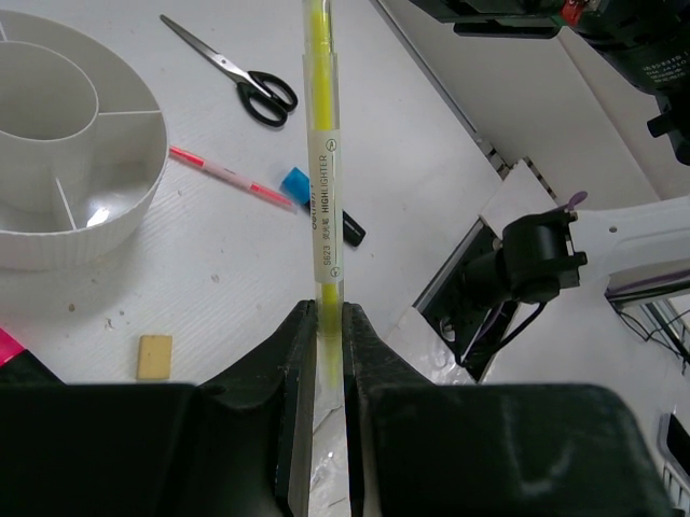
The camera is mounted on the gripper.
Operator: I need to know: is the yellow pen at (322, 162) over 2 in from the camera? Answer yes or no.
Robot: yes
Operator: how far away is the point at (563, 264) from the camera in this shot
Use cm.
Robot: Depth: 40.7 cm.
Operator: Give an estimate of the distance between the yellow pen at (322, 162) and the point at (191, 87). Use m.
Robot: Best guess: 0.347 m.
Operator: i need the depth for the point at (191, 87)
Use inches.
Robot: That's 16.2 in.
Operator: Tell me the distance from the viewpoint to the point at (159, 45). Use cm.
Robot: The point at (159, 45) sits about 40.7 cm away.
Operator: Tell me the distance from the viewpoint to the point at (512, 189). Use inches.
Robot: About 26.6 in.
